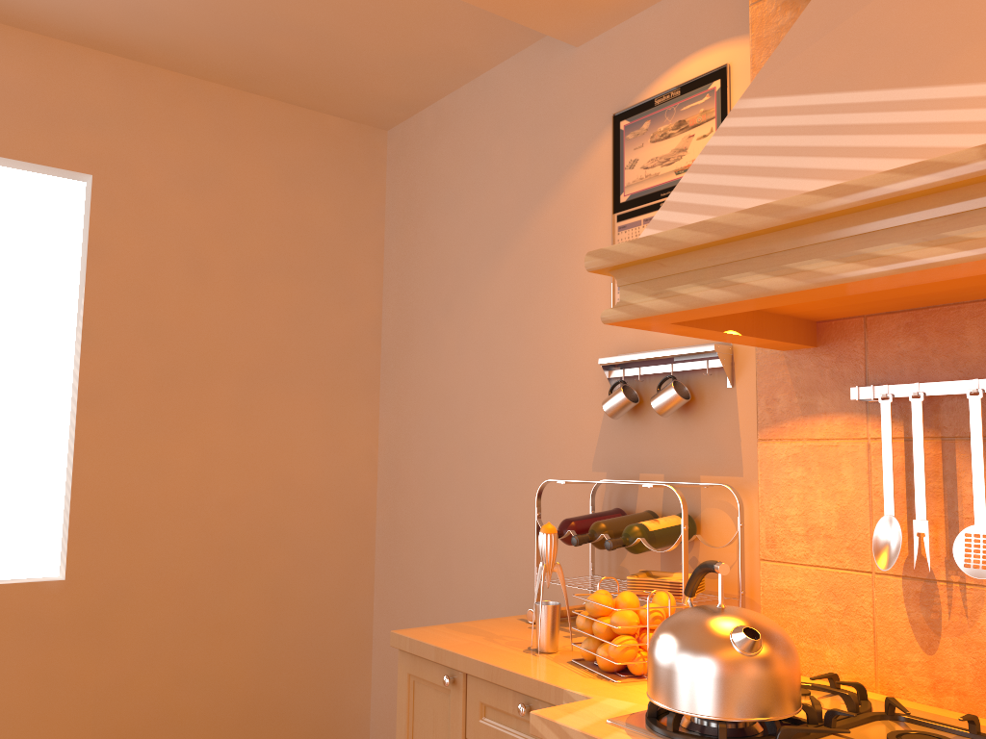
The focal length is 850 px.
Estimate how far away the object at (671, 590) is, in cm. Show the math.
Edge pixels: (632, 591), (703, 586)
True size ≈ 16.9 cm
Size in the image = sqrt((703 - 632)^2 + (591 - 586)^2) = 71 px
Distance from the camera = focal length * true size / size in the image = 850 * 16.9 / 71 = 202.3 cm
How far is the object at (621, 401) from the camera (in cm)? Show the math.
Edge pixels: (604, 411), (633, 388)
True size ≈ 10.2 cm
Size in the image = sqrt((633 - 604)^2 + (411 - 388)^2) = 37 px
Distance from the camera = focal length * true size / size in the image = 850 * 10.2 / 37 = 234.3 cm
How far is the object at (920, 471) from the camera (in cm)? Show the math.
Edge pixels: (911, 395), (914, 568)
True size ≈ 30.9 cm
Size in the image = sqrt((914 - 911)^2 + (568 - 395)^2) = 173 px
Distance from the camera = focal length * true size / size in the image = 850 * 30.9 / 173 = 151.8 cm
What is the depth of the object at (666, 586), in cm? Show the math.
Edge pixels: (627, 586), (705, 586)
True size ≈ 18.4 cm
Size in the image = 705 - 627 = 78 px
Distance from the camera = focal length * true size / size in the image = 850 * 18.4 / 78 = 200.5 cm
